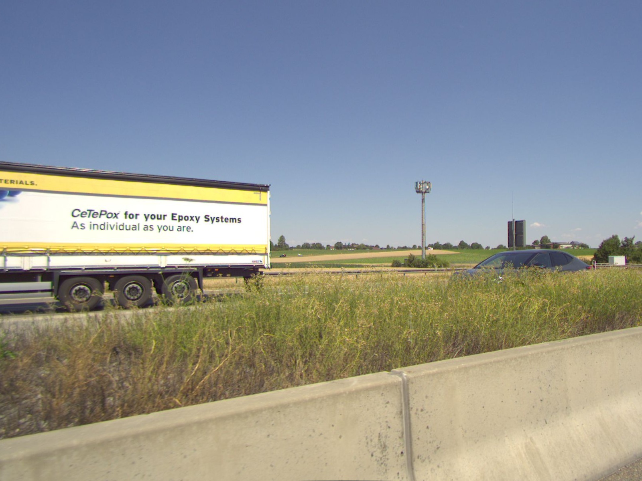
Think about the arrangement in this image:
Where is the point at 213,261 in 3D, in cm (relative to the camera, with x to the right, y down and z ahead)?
(-359, 69, 1360)

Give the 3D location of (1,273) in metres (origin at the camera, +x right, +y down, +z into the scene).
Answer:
(-8.45, 0.85, 11.11)

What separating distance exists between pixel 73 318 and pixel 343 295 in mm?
8448

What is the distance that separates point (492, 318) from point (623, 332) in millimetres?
1223

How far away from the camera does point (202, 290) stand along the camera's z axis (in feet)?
12.2

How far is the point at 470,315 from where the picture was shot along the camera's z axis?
3.56m

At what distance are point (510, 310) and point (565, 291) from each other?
2198 mm

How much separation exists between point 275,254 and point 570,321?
11.5m

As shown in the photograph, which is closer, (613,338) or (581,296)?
(613,338)

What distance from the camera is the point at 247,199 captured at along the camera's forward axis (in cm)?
1400

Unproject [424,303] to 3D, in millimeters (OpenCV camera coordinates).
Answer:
(1008, 588, 3769)

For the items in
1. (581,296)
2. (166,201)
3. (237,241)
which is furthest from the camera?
(237,241)

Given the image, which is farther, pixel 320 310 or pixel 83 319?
pixel 83 319

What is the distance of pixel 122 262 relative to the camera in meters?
12.1

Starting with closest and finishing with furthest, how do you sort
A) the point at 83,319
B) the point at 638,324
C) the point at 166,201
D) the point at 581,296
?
the point at 638,324 < the point at 581,296 < the point at 83,319 < the point at 166,201

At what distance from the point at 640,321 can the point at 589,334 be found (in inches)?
42.6

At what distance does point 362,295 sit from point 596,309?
2.74 m

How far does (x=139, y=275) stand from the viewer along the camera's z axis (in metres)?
12.7

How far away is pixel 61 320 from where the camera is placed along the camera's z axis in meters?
9.32

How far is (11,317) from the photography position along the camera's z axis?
10.2 meters

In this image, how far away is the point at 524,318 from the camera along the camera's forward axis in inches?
112

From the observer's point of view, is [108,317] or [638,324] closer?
[638,324]

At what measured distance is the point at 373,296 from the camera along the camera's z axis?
382cm
